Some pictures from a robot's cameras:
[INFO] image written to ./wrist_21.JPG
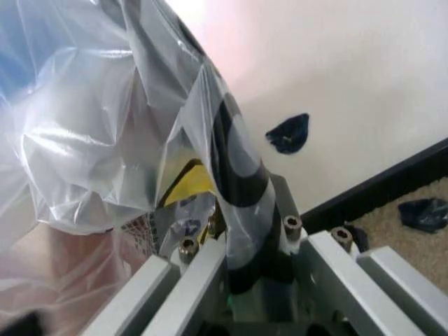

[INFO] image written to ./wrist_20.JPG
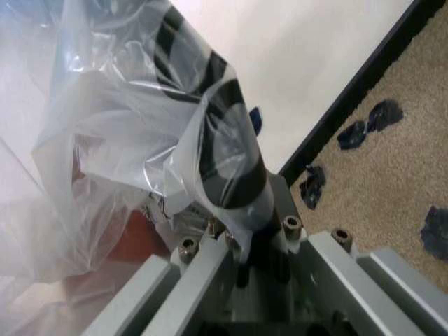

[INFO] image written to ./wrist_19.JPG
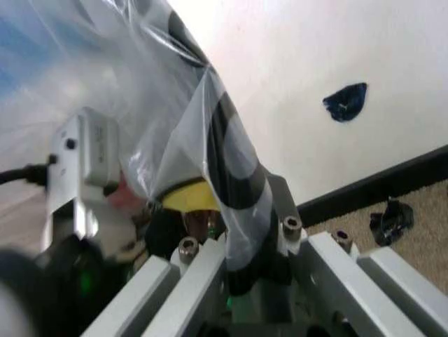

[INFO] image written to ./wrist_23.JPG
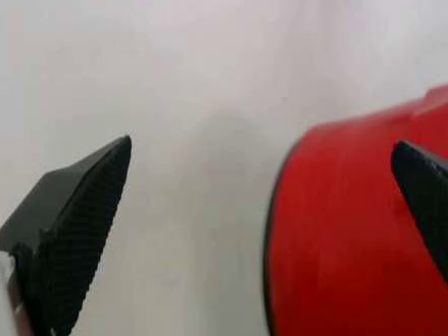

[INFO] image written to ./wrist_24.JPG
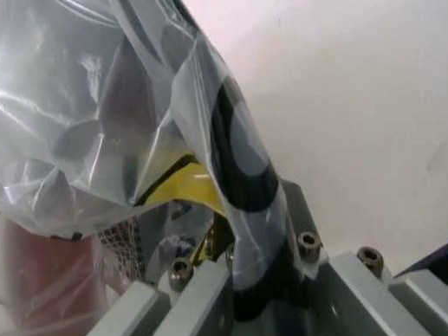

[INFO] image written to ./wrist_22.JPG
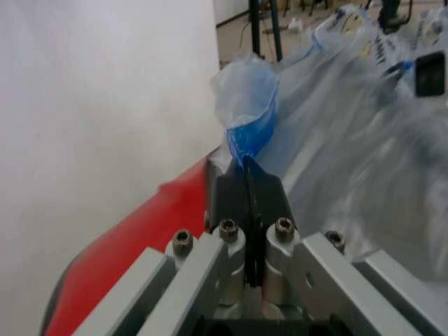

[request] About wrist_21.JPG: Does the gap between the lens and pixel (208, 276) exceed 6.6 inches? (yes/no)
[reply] no
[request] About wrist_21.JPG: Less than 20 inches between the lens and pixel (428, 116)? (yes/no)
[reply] yes
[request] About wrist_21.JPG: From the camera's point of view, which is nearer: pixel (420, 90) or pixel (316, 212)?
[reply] pixel (420, 90)
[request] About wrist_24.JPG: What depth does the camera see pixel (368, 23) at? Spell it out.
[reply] thirteen inches
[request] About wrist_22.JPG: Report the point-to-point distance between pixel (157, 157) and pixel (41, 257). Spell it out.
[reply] eleven inches
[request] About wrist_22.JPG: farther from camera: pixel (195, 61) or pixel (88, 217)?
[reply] pixel (195, 61)
